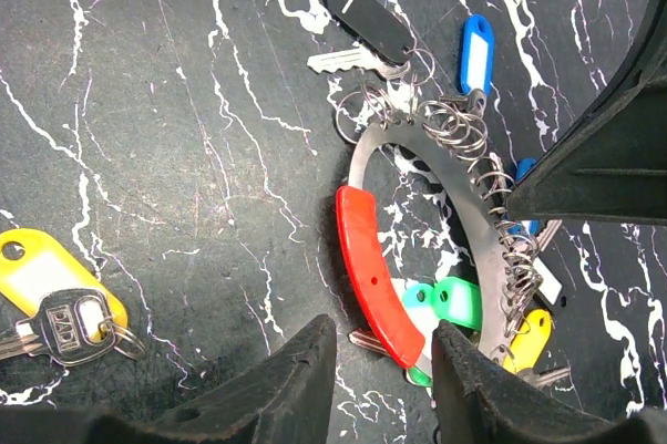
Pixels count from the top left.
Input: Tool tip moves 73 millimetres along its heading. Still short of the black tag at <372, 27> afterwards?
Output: yes
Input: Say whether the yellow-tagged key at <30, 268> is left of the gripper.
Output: yes
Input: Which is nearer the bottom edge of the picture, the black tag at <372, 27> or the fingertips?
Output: the fingertips
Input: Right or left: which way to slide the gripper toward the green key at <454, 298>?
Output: right
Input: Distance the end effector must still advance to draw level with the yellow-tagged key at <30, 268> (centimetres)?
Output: around 1.6 centimetres
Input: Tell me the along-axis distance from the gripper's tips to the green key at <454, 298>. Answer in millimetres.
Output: around 56 millimetres
